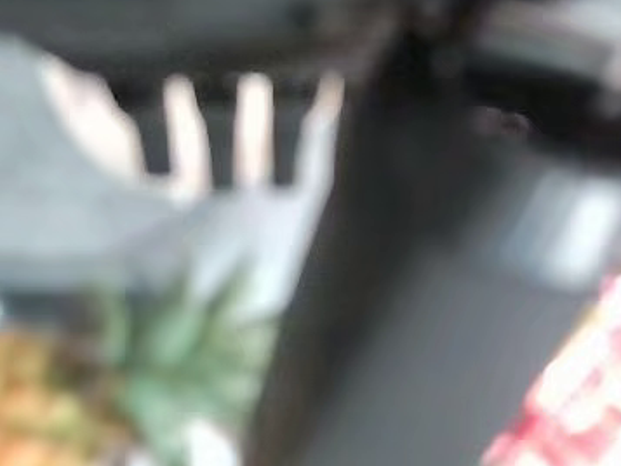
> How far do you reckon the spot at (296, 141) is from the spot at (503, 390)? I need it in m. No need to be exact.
0.08
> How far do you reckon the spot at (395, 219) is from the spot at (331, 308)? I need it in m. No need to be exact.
0.02
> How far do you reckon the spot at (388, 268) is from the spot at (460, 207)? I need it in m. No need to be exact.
0.01
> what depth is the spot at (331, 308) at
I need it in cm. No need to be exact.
7
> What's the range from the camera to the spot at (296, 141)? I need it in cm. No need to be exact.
14
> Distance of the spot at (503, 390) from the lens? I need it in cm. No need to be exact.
7
